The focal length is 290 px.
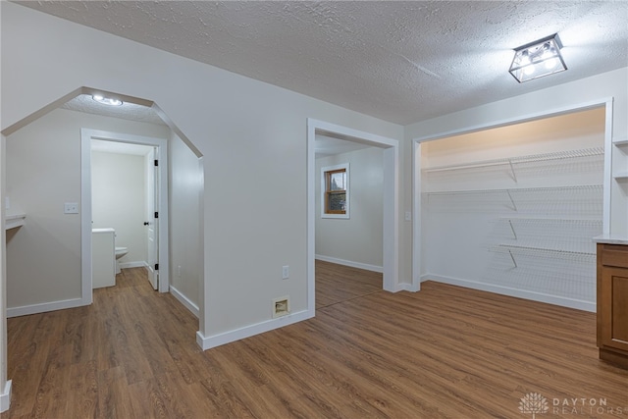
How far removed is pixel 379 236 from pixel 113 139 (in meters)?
4.32

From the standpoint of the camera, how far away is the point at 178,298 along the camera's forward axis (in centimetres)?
362

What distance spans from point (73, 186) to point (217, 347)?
2663 millimetres

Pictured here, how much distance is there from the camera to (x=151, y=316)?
121 inches

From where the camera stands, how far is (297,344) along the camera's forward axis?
242 centimetres

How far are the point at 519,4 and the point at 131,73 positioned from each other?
99.7 inches

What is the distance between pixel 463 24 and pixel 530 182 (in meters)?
2.66

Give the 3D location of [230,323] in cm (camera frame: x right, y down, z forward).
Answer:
(-73, 98, 247)

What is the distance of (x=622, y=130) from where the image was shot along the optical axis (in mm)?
2510

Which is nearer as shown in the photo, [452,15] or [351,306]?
[452,15]

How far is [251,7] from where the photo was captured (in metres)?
1.66

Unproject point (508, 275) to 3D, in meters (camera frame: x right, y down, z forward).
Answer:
(2.59, 0.87, 3.79)

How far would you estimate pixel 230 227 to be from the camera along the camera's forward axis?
2.48m

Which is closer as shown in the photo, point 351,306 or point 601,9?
point 601,9

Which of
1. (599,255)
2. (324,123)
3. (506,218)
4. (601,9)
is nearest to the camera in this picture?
(601,9)

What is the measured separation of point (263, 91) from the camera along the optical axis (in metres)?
2.68

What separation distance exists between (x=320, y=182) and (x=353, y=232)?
160 cm

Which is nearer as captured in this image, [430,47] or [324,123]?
[430,47]

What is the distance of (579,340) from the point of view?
243 centimetres

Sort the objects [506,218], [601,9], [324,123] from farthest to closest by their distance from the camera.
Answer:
[506,218]
[324,123]
[601,9]

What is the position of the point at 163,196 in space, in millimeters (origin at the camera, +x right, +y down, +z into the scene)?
(-2085, -177, 3947)

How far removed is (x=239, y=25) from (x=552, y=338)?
3.52m

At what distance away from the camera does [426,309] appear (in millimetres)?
3264
